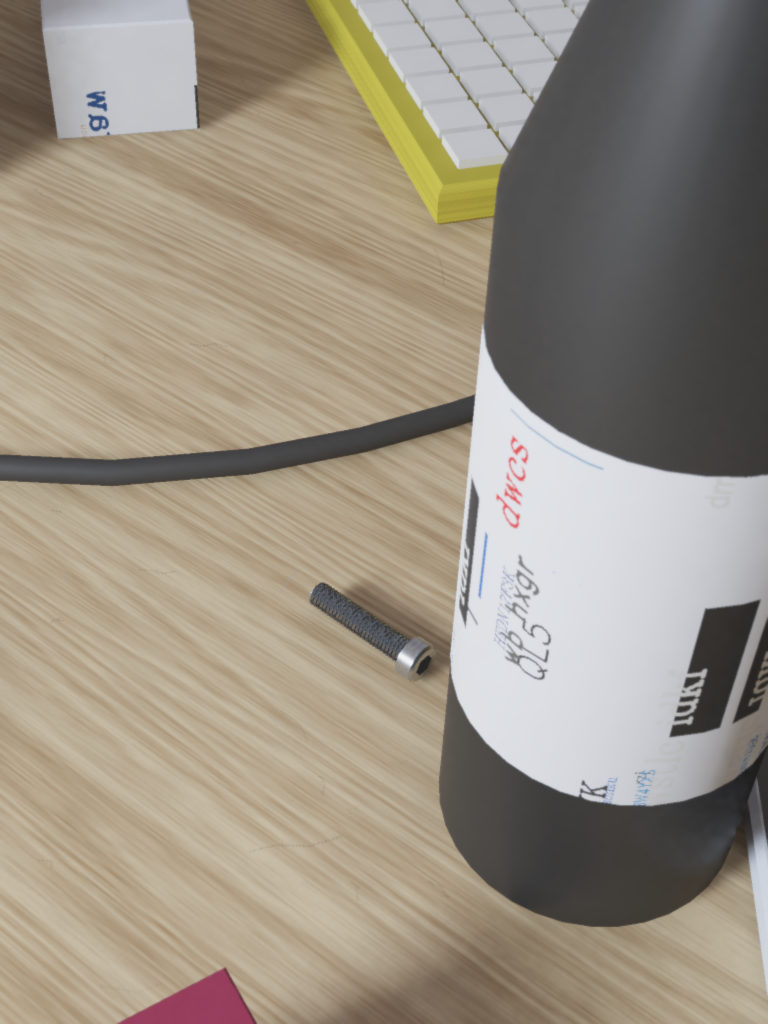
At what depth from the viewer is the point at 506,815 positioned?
25.4 centimetres

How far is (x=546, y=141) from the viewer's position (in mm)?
179

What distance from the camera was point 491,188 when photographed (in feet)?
1.414

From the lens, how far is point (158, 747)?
29.3 cm

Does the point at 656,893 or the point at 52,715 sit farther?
the point at 52,715

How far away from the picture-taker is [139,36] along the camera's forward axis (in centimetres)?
44.7

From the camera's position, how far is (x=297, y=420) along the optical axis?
0.368 meters

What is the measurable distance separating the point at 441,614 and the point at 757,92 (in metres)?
0.180

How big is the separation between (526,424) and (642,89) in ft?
0.164

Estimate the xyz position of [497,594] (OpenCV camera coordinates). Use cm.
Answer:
(1.8, 1.3, 22.3)

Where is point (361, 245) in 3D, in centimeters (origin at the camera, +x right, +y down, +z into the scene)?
(-0.7, -8.0, 42.7)

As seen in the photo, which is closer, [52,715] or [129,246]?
[52,715]

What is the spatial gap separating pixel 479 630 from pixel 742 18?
0.110 m

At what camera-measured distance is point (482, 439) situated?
0.698ft

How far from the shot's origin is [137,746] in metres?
0.293

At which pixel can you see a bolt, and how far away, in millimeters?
(376,632), 308 millimeters

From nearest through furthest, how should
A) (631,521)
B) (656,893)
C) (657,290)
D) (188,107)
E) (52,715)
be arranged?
(657,290)
(631,521)
(656,893)
(52,715)
(188,107)

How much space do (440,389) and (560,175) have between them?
0.204 m
